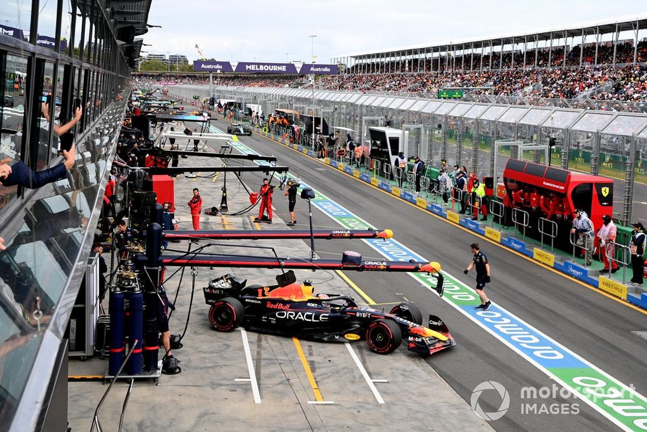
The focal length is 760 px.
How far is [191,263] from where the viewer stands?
1163cm

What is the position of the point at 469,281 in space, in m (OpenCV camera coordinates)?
(4.12, 1.84, 21.34)

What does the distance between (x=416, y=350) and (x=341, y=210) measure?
18610 millimetres

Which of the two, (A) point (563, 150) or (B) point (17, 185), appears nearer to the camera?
(B) point (17, 185)

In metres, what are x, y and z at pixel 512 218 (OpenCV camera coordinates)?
(6.90, 0.09, 27.58)

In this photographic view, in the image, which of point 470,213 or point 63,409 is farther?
point 470,213

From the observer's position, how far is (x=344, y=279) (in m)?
21.4

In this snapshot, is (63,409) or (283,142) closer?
(63,409)

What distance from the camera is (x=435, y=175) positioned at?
37250mm

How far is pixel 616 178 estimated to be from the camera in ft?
79.6

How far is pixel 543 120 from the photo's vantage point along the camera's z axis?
95.8ft

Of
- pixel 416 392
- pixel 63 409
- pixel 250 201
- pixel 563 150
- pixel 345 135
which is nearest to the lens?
pixel 63 409

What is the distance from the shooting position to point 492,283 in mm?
21219

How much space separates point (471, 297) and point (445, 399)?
22.9 feet

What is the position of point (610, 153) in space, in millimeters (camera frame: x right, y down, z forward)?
(9474, -2051, 24984)

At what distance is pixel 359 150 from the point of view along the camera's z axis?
46.7 metres

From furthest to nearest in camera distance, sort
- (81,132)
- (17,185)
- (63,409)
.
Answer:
(81,132)
(17,185)
(63,409)

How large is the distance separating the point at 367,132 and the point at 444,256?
24.7 meters

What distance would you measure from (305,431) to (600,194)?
15.0 meters

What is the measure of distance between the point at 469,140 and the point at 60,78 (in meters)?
28.0

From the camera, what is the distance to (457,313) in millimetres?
18250

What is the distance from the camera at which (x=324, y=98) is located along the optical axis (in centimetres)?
5912

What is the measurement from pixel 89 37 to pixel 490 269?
1490 cm
